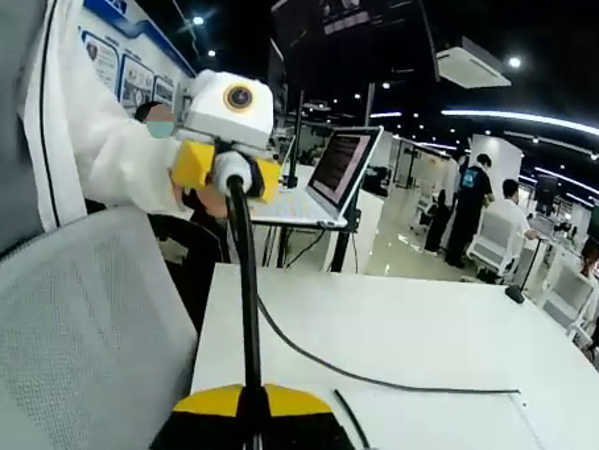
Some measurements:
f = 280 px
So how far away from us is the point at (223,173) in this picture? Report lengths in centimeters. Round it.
About 13 cm
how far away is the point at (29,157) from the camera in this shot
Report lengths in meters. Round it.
About 0.16 m
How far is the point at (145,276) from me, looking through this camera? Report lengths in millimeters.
About 317 mm
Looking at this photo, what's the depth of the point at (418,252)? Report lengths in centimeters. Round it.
About 347 cm
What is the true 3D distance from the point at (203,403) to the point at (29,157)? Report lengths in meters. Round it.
About 0.27 m
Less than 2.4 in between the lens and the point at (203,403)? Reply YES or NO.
NO
